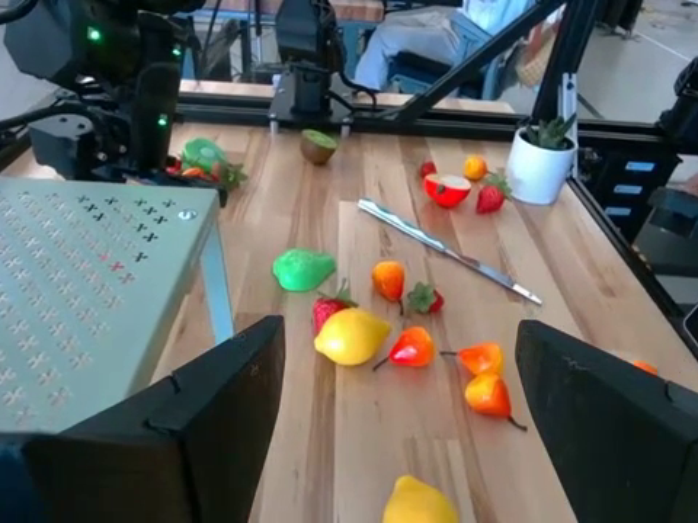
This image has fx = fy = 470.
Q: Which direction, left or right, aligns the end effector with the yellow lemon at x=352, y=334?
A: Left.
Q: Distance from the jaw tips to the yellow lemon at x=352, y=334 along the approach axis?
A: 0.220 meters.
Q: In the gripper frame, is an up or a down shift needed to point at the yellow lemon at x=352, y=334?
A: Down.
